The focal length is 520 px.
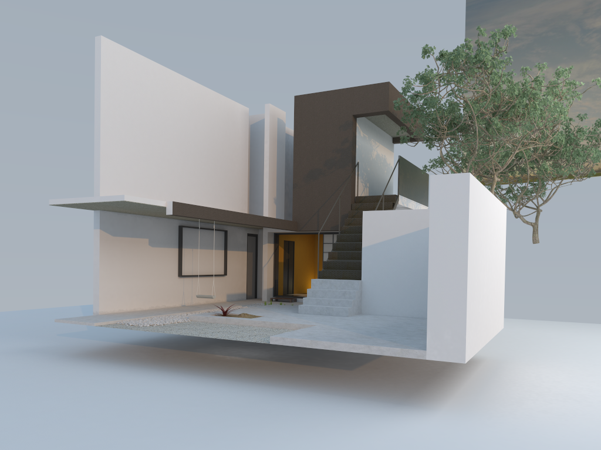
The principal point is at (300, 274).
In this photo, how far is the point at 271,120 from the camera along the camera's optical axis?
15262mm

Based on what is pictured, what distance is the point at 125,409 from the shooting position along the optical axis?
6.44 meters

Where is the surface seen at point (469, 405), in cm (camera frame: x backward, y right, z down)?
(-685, 223, 175)

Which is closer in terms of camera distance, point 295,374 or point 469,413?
point 469,413

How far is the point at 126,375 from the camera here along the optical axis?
8285 millimetres

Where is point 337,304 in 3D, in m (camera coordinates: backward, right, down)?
(-10.97, 0.79, 0.66)

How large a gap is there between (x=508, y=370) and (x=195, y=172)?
29.1 feet

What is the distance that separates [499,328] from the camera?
377 inches

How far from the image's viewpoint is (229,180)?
48.7 ft

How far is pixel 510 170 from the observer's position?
60.0ft

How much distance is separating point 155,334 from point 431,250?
27.8 feet

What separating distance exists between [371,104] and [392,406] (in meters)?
9.05

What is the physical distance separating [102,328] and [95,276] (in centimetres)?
348

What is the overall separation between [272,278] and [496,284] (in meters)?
7.80

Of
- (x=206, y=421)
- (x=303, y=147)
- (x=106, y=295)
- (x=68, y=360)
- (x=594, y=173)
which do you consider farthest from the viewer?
(x=594, y=173)

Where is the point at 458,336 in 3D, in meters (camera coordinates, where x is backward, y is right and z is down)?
(-6.45, 1.97, 0.77)

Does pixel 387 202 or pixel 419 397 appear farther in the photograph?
pixel 387 202

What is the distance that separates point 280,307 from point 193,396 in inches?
219

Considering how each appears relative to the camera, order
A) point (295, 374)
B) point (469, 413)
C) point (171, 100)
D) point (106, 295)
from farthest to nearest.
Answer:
point (171, 100), point (106, 295), point (295, 374), point (469, 413)

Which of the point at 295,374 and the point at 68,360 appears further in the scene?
the point at 68,360

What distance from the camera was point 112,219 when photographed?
36.5 ft

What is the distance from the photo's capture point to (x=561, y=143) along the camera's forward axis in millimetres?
16119

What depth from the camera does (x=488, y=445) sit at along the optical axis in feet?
17.6
